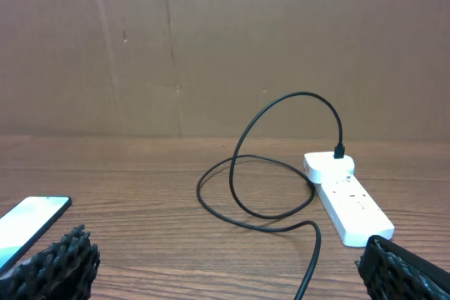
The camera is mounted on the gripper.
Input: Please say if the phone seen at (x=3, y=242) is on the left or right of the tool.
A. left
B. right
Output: A
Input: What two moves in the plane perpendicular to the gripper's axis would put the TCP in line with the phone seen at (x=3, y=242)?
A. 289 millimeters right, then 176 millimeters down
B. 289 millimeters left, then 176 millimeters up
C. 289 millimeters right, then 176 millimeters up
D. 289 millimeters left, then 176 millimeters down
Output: D
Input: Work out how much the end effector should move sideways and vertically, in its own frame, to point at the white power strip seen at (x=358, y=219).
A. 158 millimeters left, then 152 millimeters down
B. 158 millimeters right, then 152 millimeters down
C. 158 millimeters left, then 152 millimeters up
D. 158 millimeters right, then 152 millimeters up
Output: B
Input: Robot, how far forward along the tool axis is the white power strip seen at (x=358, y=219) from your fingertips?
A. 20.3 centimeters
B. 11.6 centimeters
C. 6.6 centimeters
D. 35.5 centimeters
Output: A
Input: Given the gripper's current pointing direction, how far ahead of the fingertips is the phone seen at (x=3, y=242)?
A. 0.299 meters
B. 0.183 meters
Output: B
